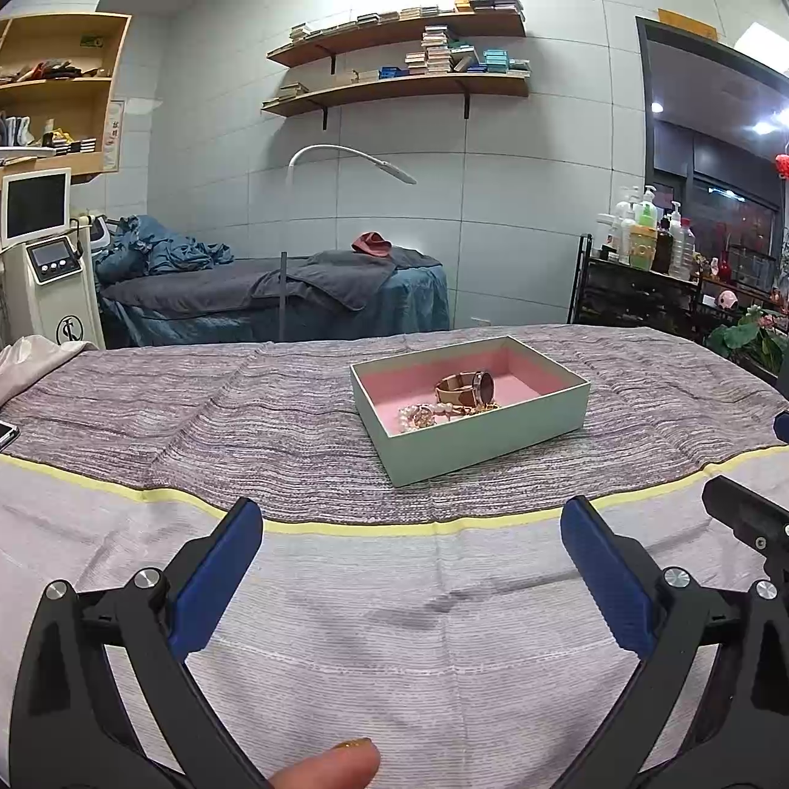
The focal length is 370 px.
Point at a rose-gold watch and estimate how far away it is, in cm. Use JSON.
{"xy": [472, 390], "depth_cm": 37.5}
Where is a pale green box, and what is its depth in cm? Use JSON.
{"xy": [415, 456], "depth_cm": 28.4}
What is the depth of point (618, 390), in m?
0.40
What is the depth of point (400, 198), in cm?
146.8
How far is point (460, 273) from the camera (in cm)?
151.4
